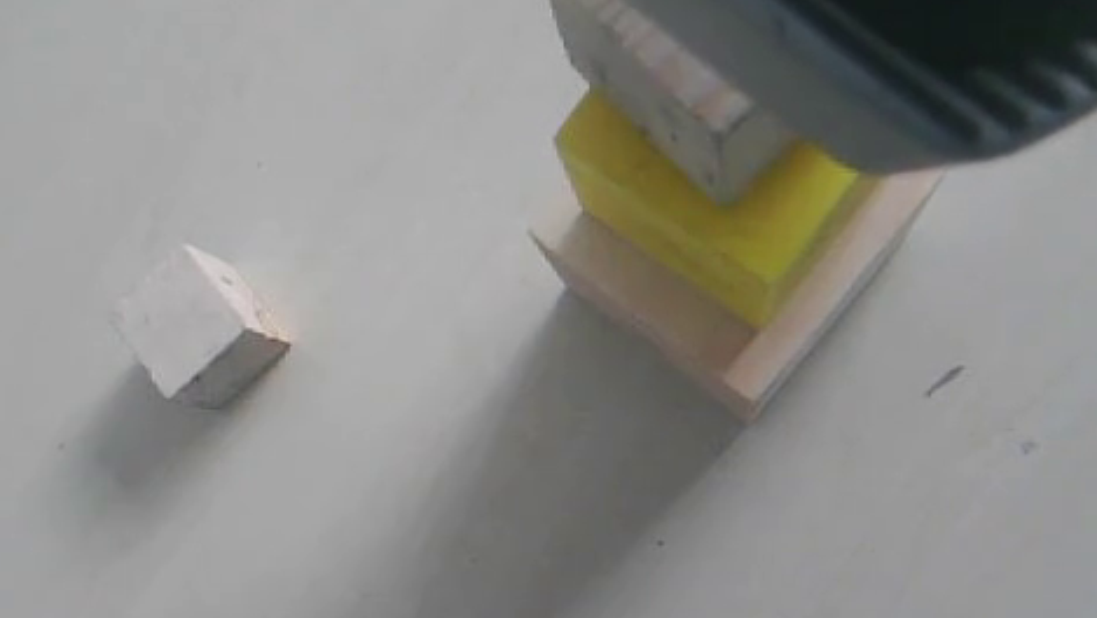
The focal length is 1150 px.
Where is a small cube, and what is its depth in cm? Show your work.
Position in the image: (197, 328)
Edges: (152, 273), (244, 388)
Span in the image = √((244 − 152)² + (388 − 273)²) = 147 px
Real span ≈ 5.3 cm
Distance = focal length × real span ÷ span in the image = 1150 × 5.3 ÷ 147 = 41.5 cm
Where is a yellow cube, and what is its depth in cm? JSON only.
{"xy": [754, 246], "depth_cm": 25.1}
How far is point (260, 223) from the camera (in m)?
0.432
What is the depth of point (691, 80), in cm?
20.6
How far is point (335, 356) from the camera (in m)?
0.423
